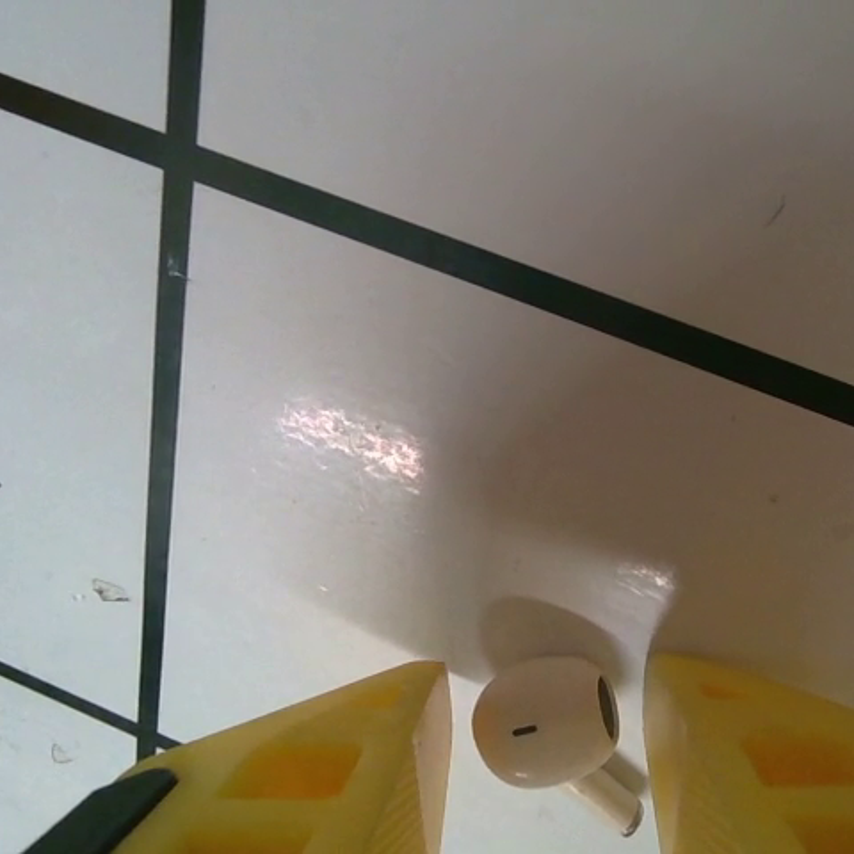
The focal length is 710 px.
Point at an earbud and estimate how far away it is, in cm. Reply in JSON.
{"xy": [543, 721], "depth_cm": 8.7}
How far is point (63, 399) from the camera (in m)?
0.10
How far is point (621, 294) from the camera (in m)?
0.07
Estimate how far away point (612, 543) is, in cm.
8.5
